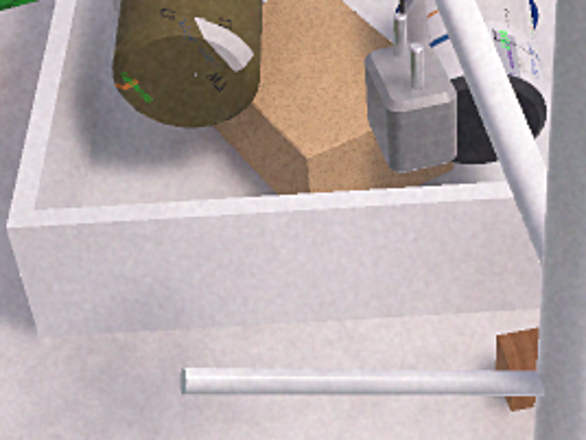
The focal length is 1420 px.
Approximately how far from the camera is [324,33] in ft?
2.626

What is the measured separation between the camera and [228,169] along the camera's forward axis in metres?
0.802

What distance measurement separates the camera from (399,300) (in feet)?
2.302

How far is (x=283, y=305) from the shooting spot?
0.704 meters

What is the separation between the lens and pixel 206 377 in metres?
0.331

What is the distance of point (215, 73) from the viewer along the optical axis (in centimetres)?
72.6

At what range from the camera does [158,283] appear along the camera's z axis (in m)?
0.694

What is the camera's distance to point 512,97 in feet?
1.241

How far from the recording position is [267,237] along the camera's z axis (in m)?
0.674
